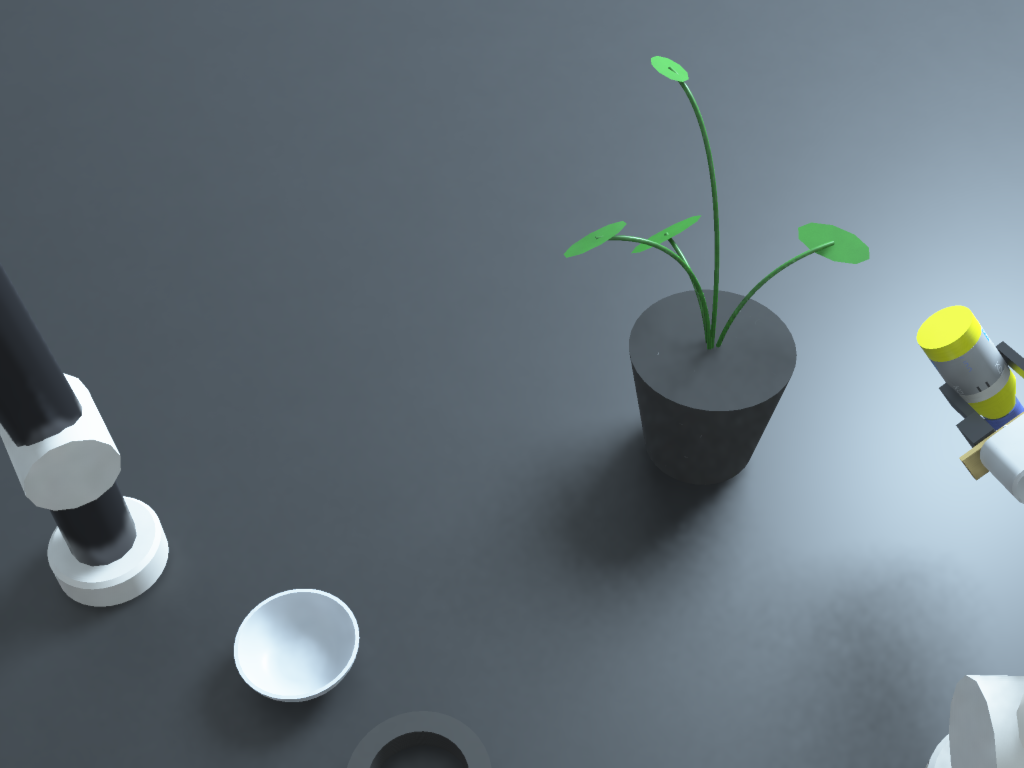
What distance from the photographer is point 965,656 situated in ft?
3.304

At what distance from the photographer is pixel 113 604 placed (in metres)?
1.050

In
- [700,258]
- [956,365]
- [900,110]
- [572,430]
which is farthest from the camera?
[900,110]

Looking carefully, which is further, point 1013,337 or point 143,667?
point 1013,337

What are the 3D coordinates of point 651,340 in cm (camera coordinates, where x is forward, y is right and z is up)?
(107.1, 12.0, 3.7)

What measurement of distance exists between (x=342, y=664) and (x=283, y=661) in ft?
0.165

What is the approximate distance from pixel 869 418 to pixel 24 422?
739mm

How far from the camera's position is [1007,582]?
1052 mm

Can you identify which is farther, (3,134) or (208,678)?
(3,134)

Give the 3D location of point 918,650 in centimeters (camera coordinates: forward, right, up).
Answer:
(101.1, 32.9, -21.6)

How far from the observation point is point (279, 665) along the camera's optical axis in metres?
1.010

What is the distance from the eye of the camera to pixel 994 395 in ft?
3.206

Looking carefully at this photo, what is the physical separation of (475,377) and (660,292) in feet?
0.725

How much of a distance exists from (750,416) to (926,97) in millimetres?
669

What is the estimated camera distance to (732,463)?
1.102m

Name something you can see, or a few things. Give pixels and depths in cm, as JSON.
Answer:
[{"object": "bowl", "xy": [296, 645], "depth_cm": 102.2}]

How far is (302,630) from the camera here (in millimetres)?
1030

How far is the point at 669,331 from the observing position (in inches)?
42.42
